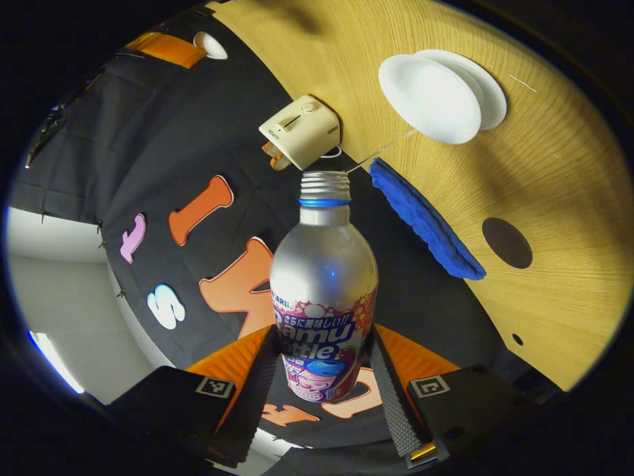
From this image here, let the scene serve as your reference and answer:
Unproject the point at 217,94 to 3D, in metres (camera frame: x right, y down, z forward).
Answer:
(-0.335, -0.547, 0.491)

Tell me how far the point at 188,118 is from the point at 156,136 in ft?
0.506

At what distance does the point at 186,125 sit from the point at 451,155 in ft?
2.495

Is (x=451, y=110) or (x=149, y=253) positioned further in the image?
(x=149, y=253)

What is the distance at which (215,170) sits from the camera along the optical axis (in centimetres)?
61.4

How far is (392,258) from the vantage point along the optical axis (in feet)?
1.737

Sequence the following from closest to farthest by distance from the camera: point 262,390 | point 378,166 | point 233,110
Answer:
point 262,390 → point 378,166 → point 233,110

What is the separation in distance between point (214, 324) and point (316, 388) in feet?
2.198

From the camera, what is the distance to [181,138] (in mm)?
539

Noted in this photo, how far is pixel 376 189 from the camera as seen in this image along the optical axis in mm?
589

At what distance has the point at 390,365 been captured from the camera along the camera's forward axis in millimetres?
81

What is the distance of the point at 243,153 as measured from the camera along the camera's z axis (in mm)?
599

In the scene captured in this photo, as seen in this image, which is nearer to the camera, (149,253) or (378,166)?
(378,166)

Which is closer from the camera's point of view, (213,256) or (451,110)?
(451,110)

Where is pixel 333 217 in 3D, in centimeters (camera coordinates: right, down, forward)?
(0.8, -1.1, 9.8)

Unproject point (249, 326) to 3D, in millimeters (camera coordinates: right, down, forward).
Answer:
(-211, 310, 580)

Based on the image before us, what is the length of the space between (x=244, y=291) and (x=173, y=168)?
0.549 meters

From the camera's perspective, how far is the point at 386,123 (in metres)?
0.285

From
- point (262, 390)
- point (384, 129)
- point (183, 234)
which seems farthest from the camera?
point (183, 234)

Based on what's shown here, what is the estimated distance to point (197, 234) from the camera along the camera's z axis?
2.220ft

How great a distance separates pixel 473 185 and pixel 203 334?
2.991ft

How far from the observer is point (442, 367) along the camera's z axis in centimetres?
6.8

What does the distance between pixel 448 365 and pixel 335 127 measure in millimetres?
528
